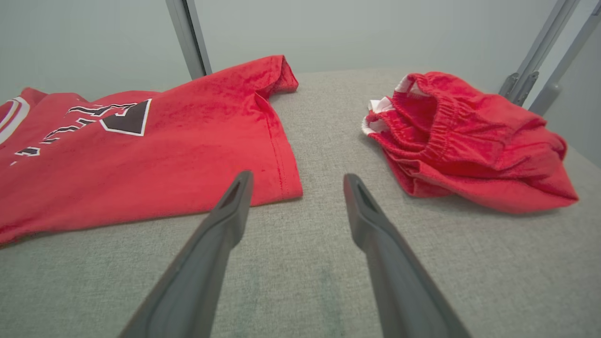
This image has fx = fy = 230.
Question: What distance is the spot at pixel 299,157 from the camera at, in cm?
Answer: 23

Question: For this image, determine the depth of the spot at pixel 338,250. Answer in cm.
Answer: 16

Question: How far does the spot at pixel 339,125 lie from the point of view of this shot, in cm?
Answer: 27

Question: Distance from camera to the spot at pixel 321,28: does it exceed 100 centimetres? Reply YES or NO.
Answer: NO.

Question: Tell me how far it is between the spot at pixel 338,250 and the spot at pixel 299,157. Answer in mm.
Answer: 96

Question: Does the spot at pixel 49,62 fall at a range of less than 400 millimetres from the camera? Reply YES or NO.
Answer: NO.

